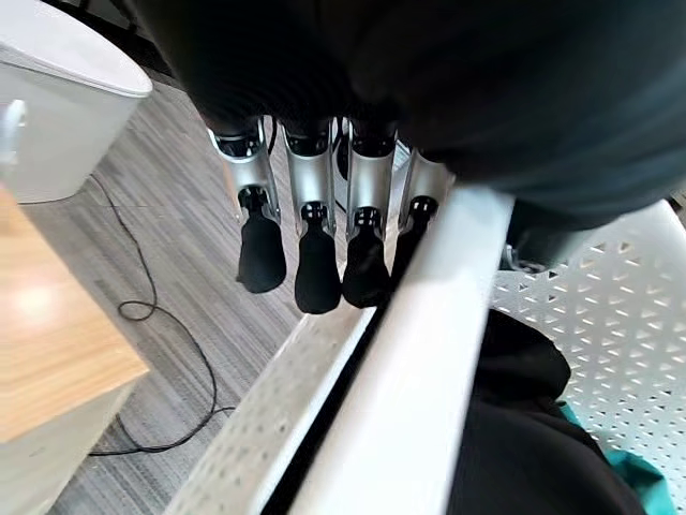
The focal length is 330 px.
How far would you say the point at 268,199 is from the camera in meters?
0.12

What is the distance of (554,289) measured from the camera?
0.20 m

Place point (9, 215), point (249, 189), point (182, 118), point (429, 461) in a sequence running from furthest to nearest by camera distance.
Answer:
point (182, 118) → point (9, 215) → point (249, 189) → point (429, 461)

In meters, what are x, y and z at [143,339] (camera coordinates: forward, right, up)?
(0.728, -0.448, -0.136)

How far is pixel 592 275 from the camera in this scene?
0.613 feet

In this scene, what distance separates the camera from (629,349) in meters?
0.20

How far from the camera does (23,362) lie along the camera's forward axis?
9.15 inches

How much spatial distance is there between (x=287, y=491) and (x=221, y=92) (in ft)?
0.29

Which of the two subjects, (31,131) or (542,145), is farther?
(31,131)

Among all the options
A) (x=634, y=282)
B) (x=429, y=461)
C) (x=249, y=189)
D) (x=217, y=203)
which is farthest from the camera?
(x=217, y=203)

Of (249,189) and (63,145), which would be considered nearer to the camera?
(249,189)

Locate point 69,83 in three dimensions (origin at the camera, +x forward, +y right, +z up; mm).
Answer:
(541, -456, 314)

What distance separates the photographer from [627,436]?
24.3cm

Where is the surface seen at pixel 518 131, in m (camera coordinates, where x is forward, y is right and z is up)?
(0.064, 0.032, 0.028)

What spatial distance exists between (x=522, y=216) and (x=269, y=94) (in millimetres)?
73

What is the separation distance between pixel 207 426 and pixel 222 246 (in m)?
0.59

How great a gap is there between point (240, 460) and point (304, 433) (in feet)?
0.15

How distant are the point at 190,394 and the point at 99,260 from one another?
381 mm

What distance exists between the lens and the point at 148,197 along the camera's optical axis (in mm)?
1013

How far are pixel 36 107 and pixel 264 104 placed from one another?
709 mm

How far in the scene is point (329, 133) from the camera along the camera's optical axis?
0.348 ft

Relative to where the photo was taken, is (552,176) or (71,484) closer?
(552,176)

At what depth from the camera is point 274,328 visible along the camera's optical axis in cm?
100.8
